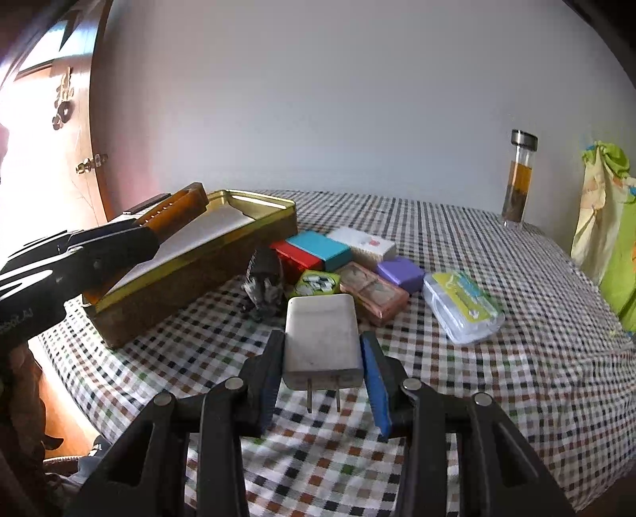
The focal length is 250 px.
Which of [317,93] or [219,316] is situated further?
[317,93]

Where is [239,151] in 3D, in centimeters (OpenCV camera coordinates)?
(-20.7, -30.9, 54.1)

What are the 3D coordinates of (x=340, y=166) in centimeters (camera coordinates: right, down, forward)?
(4.2, -23.5, 50.4)

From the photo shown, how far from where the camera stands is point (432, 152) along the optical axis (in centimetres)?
42.9

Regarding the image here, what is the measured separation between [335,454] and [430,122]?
54.4 cm

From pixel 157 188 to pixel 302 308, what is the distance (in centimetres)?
85.0

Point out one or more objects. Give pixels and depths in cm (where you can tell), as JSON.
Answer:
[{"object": "comb", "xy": [175, 211], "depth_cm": 11.7}, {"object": "dark figurine", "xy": [264, 286], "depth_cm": 17.1}, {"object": "glass bottle", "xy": [519, 179]}, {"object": "clear case", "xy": [461, 310]}, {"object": "white charger plug", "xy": [322, 342], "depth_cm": 10.5}]

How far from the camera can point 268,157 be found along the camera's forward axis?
0.534 metres

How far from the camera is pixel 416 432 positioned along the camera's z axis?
0.174 feet

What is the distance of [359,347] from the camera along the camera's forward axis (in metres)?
0.104

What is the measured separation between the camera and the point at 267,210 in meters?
0.336

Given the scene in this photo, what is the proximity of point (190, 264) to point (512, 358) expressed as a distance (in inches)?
11.71

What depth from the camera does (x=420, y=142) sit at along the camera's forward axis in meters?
0.425

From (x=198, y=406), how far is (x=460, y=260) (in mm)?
311

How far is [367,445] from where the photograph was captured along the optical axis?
11.0cm

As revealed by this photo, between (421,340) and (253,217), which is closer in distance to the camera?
(421,340)

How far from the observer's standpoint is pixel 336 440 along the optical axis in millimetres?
113
